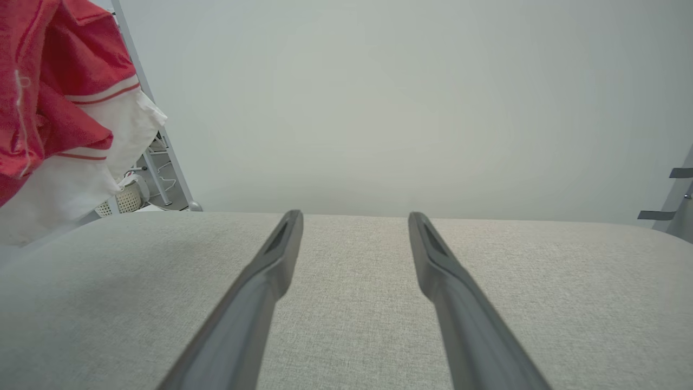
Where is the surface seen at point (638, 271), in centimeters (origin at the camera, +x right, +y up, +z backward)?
(31.2, -8.3, -26.7)

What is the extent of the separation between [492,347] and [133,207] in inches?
62.88

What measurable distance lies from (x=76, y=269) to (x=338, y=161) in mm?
462

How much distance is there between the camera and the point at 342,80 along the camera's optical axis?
1.658 feet

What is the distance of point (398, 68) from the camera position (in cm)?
46.8

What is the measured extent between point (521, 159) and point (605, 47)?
19.8cm

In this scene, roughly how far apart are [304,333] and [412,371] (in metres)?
0.09

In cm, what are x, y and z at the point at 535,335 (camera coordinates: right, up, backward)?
(15.9, -11.8, -21.6)

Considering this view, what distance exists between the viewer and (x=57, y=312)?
0.28m

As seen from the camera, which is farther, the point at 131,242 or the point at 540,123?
the point at 540,123

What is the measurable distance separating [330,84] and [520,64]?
0.32 metres

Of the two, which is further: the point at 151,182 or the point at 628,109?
the point at 151,182

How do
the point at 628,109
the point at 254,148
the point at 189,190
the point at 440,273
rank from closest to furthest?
the point at 440,273, the point at 628,109, the point at 254,148, the point at 189,190

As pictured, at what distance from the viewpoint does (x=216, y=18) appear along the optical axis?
1.694 ft

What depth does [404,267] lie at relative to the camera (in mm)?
295

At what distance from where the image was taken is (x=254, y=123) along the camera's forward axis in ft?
1.98

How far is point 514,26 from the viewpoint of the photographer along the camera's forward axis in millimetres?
394

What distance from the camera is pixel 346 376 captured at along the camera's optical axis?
19.6cm

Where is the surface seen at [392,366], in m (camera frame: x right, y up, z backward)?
(0.036, -0.131, -0.199)

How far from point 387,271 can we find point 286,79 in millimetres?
431

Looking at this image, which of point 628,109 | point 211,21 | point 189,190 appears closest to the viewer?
point 628,109

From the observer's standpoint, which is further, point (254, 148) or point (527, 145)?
point (254, 148)

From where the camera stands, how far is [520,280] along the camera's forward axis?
270 millimetres
